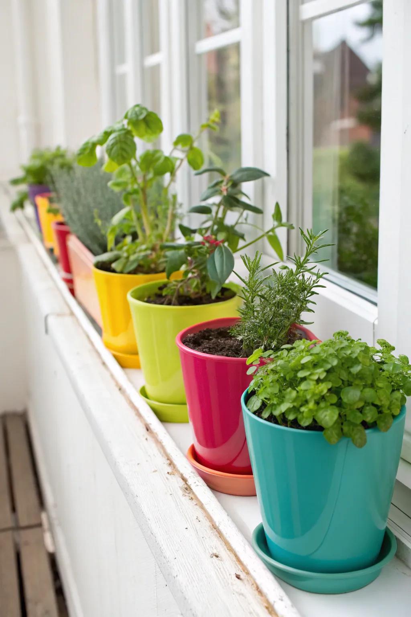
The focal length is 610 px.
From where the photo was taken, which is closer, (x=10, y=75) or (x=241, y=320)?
(x=241, y=320)

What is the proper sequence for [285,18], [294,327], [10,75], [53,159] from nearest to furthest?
[294,327], [285,18], [53,159], [10,75]

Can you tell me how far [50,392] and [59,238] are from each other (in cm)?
48

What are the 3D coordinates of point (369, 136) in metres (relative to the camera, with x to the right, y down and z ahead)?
(0.34, -0.35, 1.27)

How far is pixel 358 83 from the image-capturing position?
148 cm

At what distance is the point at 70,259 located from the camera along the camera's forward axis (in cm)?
172

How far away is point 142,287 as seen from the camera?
3.34ft

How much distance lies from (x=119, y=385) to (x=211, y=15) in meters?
0.88

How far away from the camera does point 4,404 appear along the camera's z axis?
10.0 feet

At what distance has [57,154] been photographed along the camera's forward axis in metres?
2.32

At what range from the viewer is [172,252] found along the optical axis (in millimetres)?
931

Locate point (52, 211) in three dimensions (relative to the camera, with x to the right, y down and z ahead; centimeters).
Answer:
(-49, -31, 199)

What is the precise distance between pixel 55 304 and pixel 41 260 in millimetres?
625

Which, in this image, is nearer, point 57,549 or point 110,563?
point 110,563

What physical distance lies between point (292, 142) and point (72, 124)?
1.85m

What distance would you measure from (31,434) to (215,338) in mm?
2281

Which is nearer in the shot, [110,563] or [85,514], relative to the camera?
[110,563]

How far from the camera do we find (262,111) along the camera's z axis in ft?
3.35

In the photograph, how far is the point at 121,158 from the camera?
1.03 m

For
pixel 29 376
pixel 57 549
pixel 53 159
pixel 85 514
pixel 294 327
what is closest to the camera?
pixel 294 327

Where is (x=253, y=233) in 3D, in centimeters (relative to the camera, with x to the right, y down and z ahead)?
(9, -13, 109)

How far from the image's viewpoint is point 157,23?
68.7 inches

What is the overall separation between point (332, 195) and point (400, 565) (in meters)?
0.67
